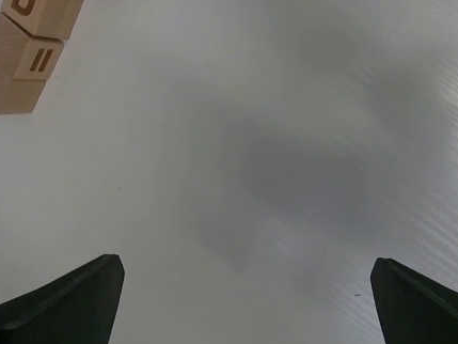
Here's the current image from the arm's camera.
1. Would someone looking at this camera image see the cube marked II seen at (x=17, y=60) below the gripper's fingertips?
No.
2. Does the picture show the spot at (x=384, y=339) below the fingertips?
Yes.
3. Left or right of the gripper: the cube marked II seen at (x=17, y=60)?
That's left.
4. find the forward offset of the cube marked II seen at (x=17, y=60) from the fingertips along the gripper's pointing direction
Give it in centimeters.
Approx. 16.3 cm.
